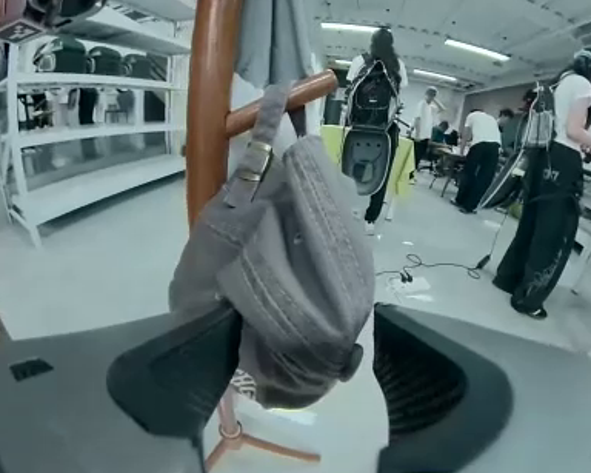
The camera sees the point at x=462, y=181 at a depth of 285 cm.
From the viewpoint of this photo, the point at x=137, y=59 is 180 cm away.
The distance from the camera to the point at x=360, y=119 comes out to 138 cm.
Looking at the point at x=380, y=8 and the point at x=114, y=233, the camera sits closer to the point at x=114, y=233.
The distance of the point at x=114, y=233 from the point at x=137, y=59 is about 192 cm.
